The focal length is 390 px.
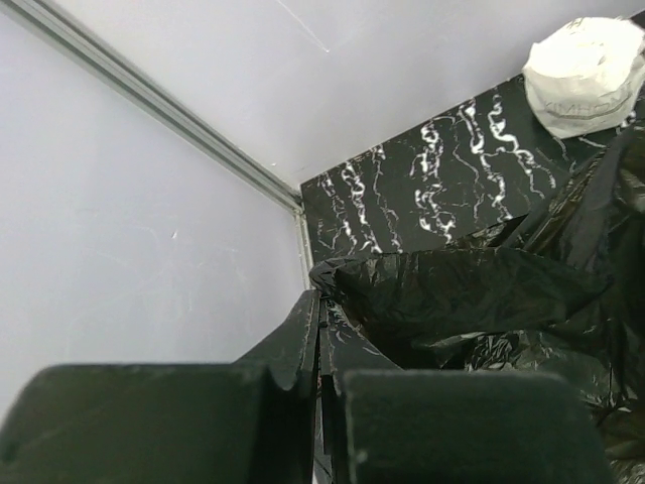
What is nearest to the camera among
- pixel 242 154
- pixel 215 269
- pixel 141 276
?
pixel 141 276

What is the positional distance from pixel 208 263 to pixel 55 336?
0.223 m

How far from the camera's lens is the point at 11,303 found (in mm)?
323

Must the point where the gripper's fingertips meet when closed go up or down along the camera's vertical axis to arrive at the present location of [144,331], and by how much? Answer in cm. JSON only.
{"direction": "down", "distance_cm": 7.3}

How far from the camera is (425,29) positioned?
544 mm

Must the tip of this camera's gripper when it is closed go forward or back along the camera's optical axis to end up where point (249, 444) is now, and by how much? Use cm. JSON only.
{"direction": "back", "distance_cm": 11.5}

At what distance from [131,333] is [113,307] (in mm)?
33

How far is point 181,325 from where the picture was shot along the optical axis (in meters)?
0.470

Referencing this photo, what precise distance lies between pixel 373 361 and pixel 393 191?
2.079 feet

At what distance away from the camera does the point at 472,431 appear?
3.0 cm

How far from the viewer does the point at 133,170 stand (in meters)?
0.490

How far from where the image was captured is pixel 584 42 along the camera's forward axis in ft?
1.622

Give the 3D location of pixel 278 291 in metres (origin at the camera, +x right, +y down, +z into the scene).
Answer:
(-0.077, 0.079, 0.672)

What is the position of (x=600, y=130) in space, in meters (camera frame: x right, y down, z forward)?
(0.389, -0.162, 0.547)

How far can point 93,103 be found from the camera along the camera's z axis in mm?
471

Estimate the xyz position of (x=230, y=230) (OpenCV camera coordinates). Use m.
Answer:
(-0.147, -0.024, 0.617)

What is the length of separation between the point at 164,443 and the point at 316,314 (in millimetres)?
83

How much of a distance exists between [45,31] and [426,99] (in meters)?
0.536

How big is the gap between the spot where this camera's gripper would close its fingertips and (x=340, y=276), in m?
0.011

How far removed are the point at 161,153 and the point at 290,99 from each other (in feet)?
0.698

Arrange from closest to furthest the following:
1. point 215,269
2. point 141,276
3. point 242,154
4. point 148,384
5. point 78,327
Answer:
point 148,384, point 78,327, point 141,276, point 215,269, point 242,154

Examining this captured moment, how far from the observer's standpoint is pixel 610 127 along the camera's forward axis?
53.8 cm

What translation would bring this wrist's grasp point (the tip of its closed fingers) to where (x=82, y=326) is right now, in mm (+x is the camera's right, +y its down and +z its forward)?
(-226, 57, 218)

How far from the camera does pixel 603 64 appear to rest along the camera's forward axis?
477 mm

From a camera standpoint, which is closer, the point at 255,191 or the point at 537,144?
the point at 537,144

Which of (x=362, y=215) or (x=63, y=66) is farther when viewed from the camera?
(x=362, y=215)

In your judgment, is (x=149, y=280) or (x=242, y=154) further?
(x=242, y=154)
